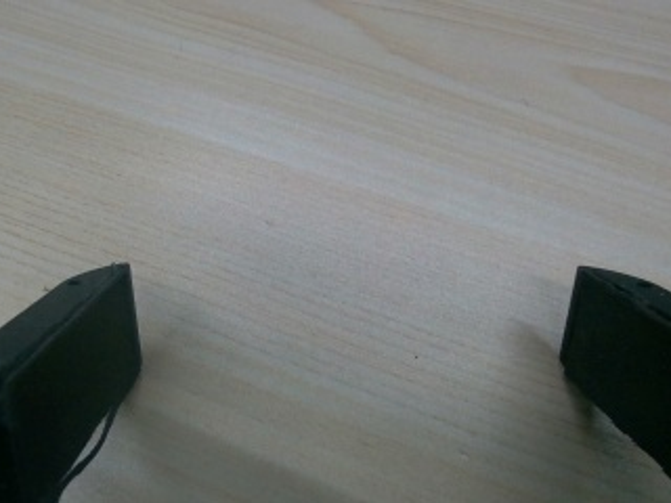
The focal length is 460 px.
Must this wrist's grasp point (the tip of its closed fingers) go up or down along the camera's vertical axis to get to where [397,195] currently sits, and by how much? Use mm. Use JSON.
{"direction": "up", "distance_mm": 21}

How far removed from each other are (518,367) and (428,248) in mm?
34

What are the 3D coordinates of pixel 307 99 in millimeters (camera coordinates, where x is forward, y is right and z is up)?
(135, -9, 45)

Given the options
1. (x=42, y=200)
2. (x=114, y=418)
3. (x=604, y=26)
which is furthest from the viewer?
(x=604, y=26)

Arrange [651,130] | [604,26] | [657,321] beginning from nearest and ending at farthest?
[657,321]
[651,130]
[604,26]

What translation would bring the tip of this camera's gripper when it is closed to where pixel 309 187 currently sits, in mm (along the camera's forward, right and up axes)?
(8, -9, 23)

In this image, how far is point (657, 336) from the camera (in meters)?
0.069

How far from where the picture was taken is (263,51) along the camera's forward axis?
5.65 inches

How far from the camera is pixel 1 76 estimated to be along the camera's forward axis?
0.438 ft

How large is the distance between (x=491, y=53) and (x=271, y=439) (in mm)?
132

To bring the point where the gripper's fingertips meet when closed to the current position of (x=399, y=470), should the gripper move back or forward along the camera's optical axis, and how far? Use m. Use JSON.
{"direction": "back", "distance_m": 0.022}

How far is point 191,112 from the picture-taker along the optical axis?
13.1 cm

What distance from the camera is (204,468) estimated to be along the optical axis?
0.089 meters

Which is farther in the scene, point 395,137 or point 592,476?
point 395,137

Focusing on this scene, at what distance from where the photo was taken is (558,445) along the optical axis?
0.313 feet

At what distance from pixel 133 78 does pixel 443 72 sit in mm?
96

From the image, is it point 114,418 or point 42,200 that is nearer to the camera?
point 114,418

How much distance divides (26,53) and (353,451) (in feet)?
0.501

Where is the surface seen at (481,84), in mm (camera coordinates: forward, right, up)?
(141, 44, 51)

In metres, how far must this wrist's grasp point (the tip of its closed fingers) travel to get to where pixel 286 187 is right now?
0.029

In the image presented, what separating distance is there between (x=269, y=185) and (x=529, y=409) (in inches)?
3.17

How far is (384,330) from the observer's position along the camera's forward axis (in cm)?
10.4

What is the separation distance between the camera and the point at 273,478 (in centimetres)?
8.9

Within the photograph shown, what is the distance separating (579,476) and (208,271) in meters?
0.090

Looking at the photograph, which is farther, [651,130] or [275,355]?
[651,130]

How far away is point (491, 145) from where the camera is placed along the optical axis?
0.131 metres

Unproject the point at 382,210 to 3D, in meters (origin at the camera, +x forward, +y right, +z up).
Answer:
(0.119, 0.012, 0.011)
